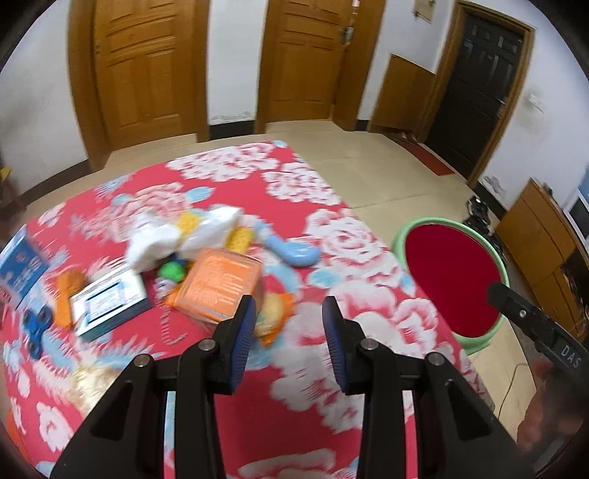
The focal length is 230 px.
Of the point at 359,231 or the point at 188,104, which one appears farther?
the point at 188,104

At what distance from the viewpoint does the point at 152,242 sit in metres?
0.16

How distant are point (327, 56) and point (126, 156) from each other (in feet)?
6.14

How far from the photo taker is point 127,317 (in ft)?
0.52

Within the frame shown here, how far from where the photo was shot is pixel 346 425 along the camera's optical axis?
0.13 meters

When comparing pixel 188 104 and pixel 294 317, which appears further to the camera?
pixel 188 104

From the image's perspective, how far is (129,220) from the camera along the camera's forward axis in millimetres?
237

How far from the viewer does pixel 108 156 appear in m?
1.27

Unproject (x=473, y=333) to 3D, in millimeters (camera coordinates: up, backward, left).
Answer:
(-165, -291, -333)

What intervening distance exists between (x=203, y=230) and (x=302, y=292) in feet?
0.34

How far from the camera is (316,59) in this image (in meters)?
1.48

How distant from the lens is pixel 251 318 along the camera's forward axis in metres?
0.11

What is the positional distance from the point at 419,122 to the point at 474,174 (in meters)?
0.88

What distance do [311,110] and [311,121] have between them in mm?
106

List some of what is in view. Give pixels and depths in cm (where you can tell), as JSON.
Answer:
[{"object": "orange cardboard box", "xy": [221, 283], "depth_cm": 13.5}, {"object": "dark blue fidget spinner", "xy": [35, 328]}, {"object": "yellow-orange wrapper", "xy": [272, 316], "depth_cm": 16.8}, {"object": "soft red tablecloth", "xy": [301, 405], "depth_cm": 14.3}]

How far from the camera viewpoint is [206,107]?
1.27m

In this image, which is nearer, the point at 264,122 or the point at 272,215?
the point at 272,215

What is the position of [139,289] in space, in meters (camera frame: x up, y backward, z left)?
(-0.040, -0.165, 0.135)
